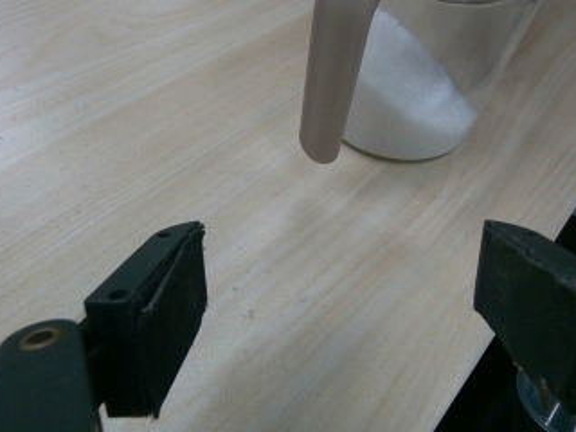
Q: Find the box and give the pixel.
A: No box in view, so I can't say.
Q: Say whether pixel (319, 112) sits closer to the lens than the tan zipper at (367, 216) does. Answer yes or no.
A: This photo doesn't show any tan zipper.
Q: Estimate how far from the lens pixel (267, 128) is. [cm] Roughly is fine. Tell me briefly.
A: 19 cm from the camera.
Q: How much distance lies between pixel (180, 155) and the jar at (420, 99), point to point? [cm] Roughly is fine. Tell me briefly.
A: 10 cm or so.
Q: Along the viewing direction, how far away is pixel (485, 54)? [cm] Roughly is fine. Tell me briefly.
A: 14 cm from the camera.
